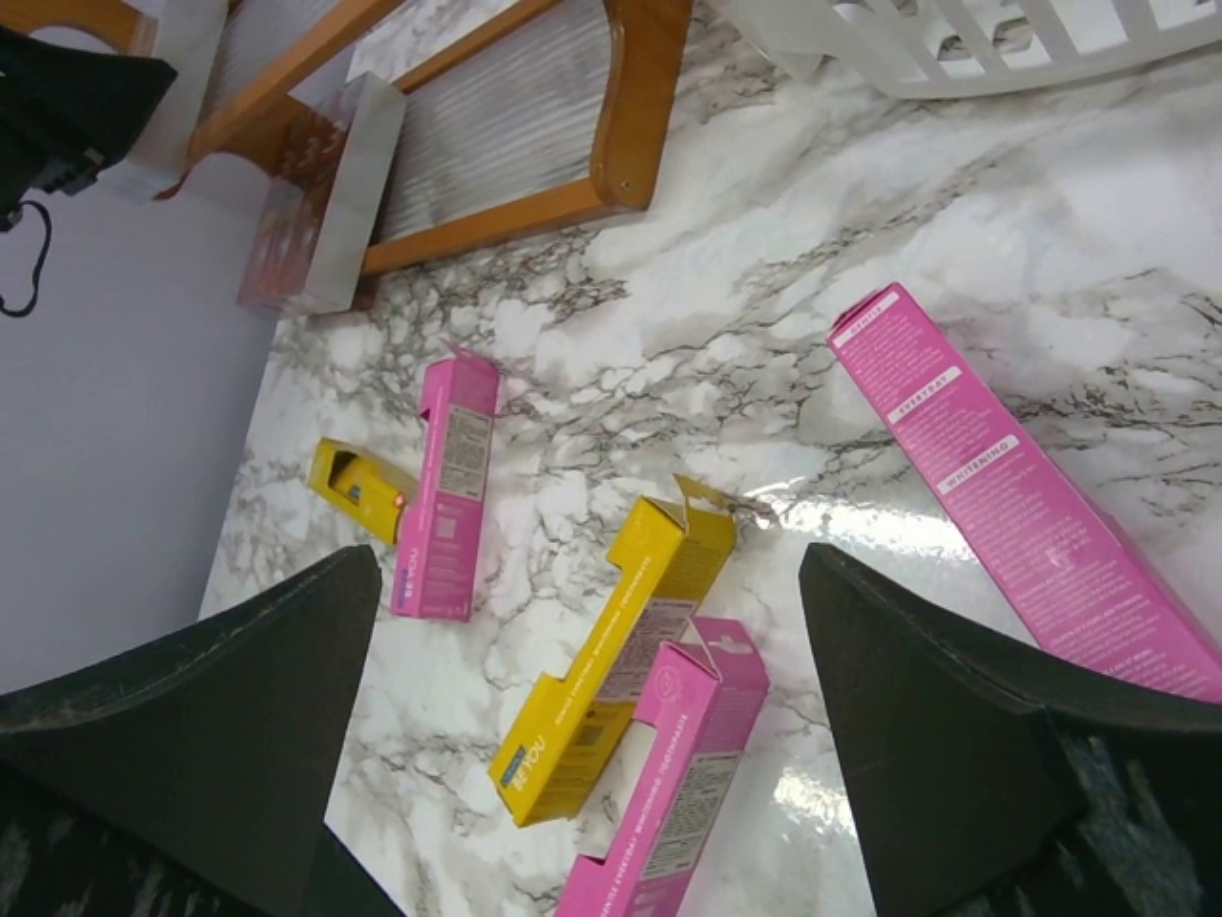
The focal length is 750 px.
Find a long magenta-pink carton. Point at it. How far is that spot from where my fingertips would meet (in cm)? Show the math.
Where the fingertips would meet: pixel (585, 562), depth ~ 14.9 cm
Long magenta-pink carton: pixel (1012, 505), depth ~ 21.8 cm
Ahead = object depth - fingertip depth = 21.8 - 14.9 = 6.9 cm
Right of the fingertips ~ 12.2 cm
Down from the fingertips ~ -0.7 cm
Straight-line distance = sqrt(ahead**2 + right**2 + down**2) = sqrt(6.9**2 + 12.2**2 + (-0.7)**2) = 14.0 cm
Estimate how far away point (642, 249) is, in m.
0.416
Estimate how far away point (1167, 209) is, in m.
0.240
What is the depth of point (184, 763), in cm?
8.2
